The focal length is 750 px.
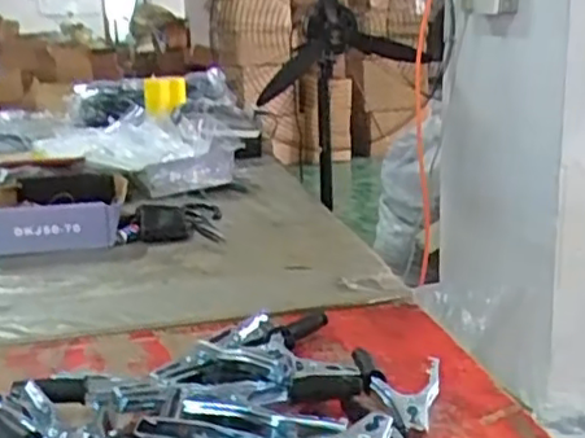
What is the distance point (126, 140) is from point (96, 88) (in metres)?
1.15

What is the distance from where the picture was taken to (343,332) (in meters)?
0.84

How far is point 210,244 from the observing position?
45.36 inches

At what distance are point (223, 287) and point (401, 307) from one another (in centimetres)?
25.6

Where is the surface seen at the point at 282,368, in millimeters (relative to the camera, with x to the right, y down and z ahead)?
(-9, 128, 644)

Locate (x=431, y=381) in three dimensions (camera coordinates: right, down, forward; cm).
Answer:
(12.9, 15.2, 69.7)

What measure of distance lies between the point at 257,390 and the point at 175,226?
0.65 metres

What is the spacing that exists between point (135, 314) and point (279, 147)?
5.289 feet

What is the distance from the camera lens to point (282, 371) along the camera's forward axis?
2.115 ft

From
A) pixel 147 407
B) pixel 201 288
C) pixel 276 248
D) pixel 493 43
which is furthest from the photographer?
pixel 493 43

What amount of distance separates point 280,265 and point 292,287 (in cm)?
6.4

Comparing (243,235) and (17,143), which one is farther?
(17,143)

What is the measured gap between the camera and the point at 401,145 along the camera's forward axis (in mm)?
2954

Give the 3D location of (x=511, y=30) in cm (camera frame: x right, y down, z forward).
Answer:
(51.9, -44.7, 176.4)

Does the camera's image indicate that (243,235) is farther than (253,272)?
Yes

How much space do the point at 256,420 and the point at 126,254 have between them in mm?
618

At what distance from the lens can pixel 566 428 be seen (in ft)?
6.10

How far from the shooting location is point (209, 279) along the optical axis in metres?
1.04

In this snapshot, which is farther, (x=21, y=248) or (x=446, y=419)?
(x=21, y=248)

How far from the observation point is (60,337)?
0.86 m

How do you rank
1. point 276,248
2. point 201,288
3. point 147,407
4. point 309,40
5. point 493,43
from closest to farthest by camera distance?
point 147,407, point 201,288, point 276,248, point 493,43, point 309,40

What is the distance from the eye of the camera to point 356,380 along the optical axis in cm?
69.1

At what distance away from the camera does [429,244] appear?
2.73 meters
